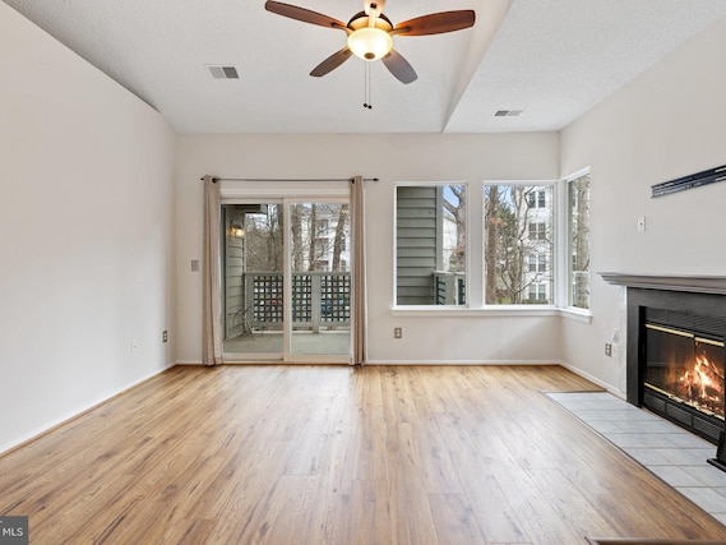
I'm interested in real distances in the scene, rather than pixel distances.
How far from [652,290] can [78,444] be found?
4404 millimetres

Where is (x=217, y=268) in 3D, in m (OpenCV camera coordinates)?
(-1.77, -0.05, 4.84)

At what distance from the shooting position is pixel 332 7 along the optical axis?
309 centimetres

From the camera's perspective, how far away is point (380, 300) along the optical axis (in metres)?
4.94

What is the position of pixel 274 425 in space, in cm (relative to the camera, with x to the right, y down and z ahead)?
(-67, 116, 303)

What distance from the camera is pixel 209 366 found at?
15.8 ft

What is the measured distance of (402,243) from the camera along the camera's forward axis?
5081mm

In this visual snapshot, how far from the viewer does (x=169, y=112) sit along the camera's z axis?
4495 mm

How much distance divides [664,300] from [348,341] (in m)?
3.17

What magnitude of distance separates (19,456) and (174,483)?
1169 millimetres

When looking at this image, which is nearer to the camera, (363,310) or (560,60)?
(560,60)

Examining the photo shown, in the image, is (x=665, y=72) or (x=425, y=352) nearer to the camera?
(x=665, y=72)

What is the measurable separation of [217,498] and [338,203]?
11.9ft

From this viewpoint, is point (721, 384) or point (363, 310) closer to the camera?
point (721, 384)

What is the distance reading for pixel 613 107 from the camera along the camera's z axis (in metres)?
3.85

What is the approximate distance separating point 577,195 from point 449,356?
7.83 feet

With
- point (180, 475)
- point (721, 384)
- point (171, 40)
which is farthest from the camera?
point (171, 40)

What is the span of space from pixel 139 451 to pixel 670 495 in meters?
3.08

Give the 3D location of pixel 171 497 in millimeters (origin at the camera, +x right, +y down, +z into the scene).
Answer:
(-992, 1163, 2050)

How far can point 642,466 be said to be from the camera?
8.03ft

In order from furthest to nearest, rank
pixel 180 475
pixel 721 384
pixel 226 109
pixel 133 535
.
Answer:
pixel 226 109 > pixel 721 384 > pixel 180 475 > pixel 133 535

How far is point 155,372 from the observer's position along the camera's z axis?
4.41 metres

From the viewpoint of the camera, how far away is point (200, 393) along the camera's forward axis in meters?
3.79
